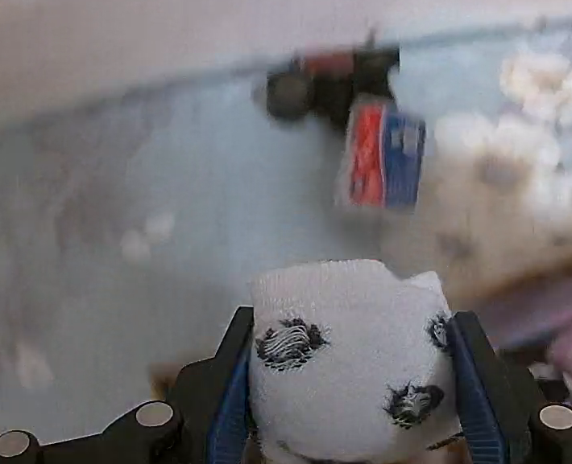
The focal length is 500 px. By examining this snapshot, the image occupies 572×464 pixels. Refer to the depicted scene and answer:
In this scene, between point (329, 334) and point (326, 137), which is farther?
point (326, 137)

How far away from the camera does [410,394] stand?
98mm

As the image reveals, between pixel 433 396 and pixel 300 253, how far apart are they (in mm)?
224

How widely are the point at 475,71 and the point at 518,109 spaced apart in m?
0.050

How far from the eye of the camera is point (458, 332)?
102 mm

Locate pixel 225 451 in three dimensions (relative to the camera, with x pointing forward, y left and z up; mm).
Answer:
(82, 12, -39)

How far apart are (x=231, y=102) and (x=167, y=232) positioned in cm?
10.9

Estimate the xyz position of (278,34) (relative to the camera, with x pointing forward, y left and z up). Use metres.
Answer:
(0.348, 0.009, 0.146)

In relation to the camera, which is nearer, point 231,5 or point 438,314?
point 438,314

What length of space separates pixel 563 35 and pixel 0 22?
489 mm

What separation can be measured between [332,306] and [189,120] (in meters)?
0.276

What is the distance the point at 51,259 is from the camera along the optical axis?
0.309 metres

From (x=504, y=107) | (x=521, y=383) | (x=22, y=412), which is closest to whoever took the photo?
(x=521, y=383)

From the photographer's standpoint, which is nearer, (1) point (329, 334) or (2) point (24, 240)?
(1) point (329, 334)

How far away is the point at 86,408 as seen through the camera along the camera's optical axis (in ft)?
0.893

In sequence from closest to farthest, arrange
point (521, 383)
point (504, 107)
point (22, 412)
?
point (521, 383) < point (22, 412) < point (504, 107)

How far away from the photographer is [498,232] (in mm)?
332

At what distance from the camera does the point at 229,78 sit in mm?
365

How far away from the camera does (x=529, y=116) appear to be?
1.223 feet

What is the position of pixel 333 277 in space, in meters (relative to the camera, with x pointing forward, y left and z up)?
(0.111, -0.011, -0.010)

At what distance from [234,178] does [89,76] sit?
134 mm

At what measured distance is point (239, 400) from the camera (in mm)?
98

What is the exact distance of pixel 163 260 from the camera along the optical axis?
12.39 inches
